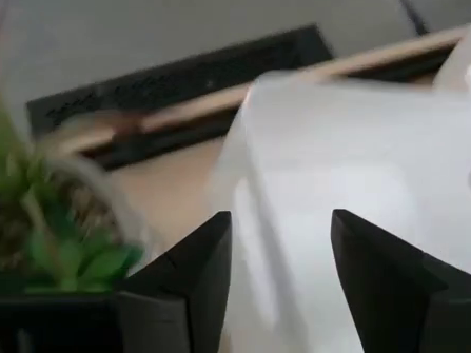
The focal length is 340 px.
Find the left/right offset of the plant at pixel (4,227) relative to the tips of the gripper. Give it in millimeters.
Should be 112 mm left.

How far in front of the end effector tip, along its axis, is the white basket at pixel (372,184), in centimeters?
Something like 12.8 cm.

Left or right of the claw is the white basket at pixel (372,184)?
Right, no doubt.

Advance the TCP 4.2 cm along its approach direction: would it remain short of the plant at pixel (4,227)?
No

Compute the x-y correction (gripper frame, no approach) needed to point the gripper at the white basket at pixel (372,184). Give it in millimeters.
You'd move 77 mm right and 39 mm down.

